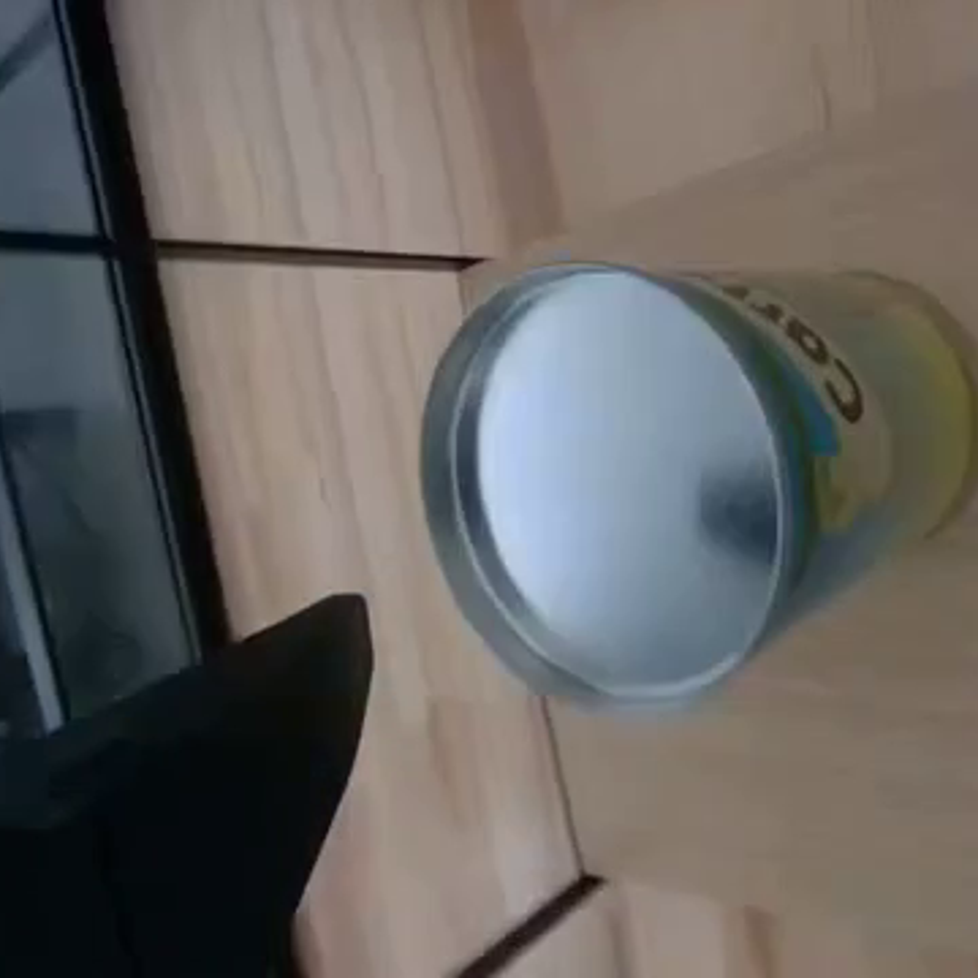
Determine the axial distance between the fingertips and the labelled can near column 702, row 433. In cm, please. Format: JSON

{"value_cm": 2.1}

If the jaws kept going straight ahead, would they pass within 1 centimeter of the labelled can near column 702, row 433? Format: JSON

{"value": false}

